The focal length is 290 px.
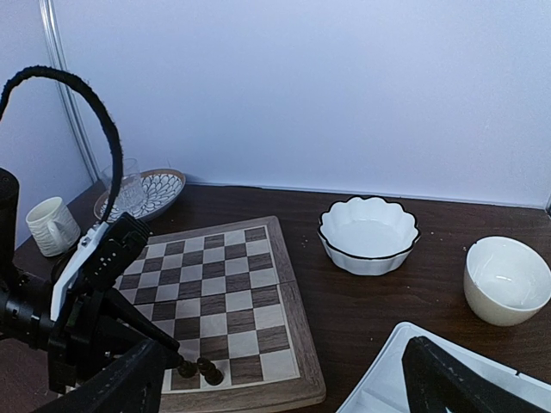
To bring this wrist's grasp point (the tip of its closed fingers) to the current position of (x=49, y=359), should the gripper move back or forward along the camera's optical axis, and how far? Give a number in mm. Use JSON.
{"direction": "forward", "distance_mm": 39}

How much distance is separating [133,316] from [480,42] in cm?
58.9

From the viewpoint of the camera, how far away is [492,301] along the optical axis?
0.740 feet

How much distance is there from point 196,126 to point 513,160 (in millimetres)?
643

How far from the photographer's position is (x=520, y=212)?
0.421 meters

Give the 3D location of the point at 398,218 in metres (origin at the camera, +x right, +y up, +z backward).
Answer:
(0.175, -0.022, -0.409)

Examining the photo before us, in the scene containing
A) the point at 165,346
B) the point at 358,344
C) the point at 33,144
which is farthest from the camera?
the point at 33,144

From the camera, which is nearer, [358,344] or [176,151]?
[358,344]

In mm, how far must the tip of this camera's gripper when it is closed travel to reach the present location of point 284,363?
184

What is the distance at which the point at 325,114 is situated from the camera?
50.1cm

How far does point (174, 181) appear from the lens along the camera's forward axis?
0.607 meters

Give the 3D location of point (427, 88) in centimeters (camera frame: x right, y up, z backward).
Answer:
(24.7, 19.5, -42.0)

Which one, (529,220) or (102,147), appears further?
(102,147)

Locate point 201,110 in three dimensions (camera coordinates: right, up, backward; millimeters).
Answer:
(-162, 193, -565)

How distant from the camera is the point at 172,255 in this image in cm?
39.8

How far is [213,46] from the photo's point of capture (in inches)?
19.11

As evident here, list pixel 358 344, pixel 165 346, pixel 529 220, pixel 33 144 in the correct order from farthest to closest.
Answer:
pixel 33 144 → pixel 529 220 → pixel 358 344 → pixel 165 346

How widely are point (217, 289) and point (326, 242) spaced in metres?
0.147

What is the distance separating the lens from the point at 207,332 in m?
0.286

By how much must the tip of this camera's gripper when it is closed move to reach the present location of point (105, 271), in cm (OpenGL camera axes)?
(-11.4, 1.1, -7.0)

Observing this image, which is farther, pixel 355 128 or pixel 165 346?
pixel 355 128

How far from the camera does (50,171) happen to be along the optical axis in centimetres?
62.3

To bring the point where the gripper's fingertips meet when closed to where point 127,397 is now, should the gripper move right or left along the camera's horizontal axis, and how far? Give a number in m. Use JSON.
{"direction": "left", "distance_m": 0.047}

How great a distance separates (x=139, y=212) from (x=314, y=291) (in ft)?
1.272

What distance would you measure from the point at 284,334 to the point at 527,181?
0.538 metres

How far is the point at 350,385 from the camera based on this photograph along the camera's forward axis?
9.52 inches

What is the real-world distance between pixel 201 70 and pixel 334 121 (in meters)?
0.278
